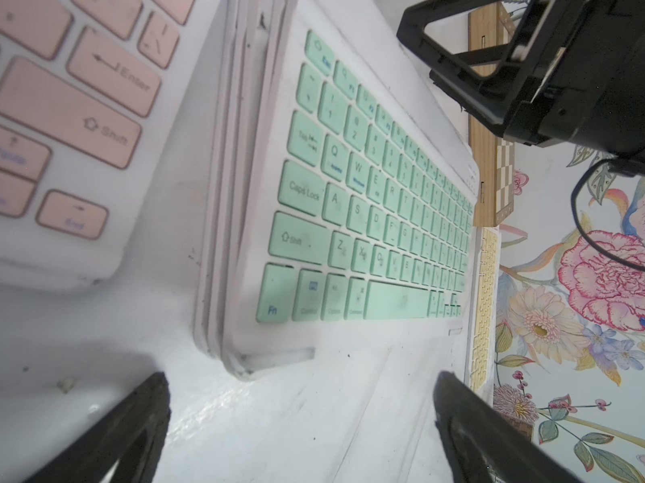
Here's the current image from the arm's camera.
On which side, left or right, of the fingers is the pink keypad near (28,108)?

left

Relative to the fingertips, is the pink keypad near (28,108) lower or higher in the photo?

higher

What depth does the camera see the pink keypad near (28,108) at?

2.6 inches

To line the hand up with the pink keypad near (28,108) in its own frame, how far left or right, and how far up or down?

left: 2.7 inches; up: 3.3 inches

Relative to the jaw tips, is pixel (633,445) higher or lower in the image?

lower

